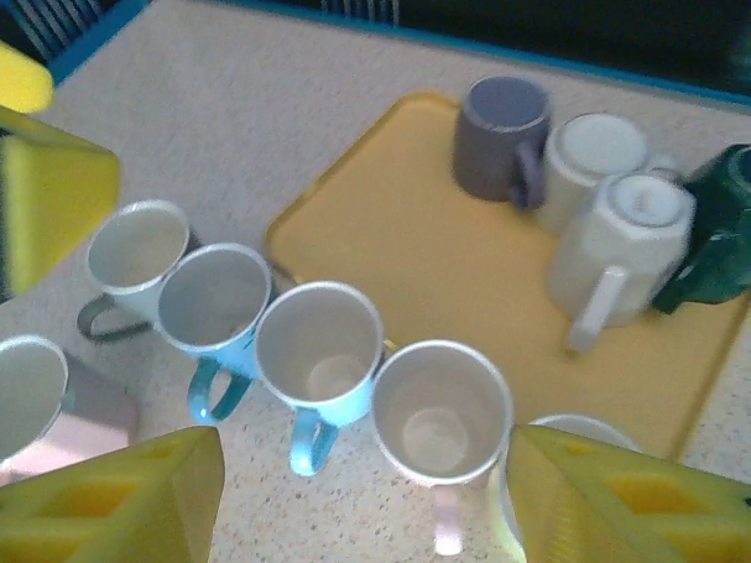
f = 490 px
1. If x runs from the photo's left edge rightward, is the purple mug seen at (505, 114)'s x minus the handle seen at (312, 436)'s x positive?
Yes.
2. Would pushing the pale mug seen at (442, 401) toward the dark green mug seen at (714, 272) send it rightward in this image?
Yes.
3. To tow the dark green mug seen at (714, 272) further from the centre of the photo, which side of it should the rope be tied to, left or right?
Right.
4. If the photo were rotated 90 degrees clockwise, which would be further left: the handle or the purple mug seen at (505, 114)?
The handle.
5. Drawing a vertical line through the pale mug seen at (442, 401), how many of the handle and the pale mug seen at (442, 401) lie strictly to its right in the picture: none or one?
None.
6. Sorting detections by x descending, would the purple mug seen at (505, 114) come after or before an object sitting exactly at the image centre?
Before.
